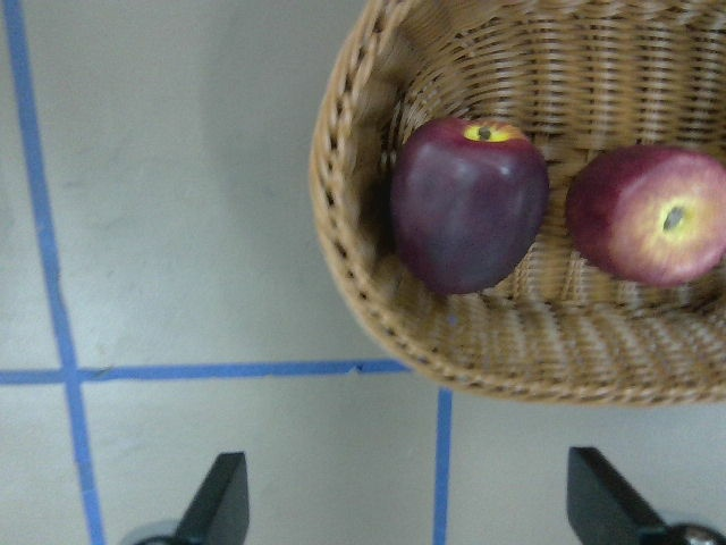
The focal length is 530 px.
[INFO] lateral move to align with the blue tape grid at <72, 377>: 194 millimeters left
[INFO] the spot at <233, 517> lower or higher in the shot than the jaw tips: lower
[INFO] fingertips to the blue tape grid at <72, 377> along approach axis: 163 millimeters
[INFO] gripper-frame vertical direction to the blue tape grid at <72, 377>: down
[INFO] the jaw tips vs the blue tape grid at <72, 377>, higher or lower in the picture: lower
